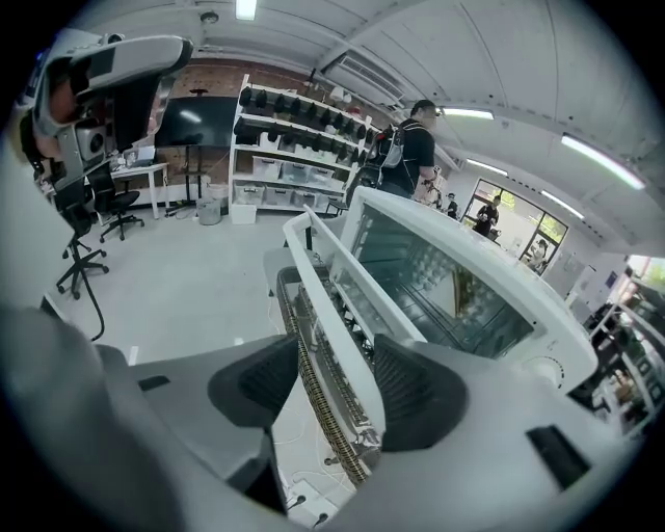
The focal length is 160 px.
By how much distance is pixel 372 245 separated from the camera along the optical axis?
378 mm

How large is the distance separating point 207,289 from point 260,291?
42.6 centimetres

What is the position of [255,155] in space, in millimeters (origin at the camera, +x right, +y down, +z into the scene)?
(-1206, -1576, 1953)

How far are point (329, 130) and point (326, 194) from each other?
111.5 centimetres

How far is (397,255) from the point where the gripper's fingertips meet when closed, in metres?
0.400

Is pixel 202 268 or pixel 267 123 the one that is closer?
pixel 202 268

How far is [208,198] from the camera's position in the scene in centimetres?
180.5

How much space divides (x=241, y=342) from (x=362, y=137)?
3207 mm

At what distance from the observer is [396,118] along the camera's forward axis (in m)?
2.777

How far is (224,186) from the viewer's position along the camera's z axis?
204.3cm

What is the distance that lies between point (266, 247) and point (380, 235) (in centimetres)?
161.6

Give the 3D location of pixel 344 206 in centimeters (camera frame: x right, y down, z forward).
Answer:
(15.6, -93.4, 263.5)

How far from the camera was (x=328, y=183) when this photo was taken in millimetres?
2682

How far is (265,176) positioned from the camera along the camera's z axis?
2080 mm

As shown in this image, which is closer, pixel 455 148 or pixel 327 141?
pixel 327 141

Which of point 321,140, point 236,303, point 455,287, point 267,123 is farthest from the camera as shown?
point 321,140

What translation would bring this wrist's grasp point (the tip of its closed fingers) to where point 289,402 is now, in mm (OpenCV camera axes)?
(-219, 647, 491)

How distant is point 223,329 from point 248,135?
8.148 feet

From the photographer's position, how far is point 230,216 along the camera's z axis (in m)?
2.144

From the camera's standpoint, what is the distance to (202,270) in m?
1.136

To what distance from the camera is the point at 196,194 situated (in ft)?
6.790

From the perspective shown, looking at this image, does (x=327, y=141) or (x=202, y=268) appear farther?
(x=327, y=141)

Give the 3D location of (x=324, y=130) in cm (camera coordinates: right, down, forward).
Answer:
(-17.1, -206.7, 208.2)

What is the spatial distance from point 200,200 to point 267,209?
1225 mm

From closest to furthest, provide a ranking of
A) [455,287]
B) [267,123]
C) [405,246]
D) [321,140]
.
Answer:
[455,287], [405,246], [267,123], [321,140]

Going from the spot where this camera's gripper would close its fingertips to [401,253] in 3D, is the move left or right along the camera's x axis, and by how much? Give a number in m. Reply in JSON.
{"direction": "right", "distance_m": 0.206}

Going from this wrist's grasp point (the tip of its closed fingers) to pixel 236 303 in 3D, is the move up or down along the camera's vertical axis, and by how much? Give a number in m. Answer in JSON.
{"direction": "down", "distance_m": 0.262}
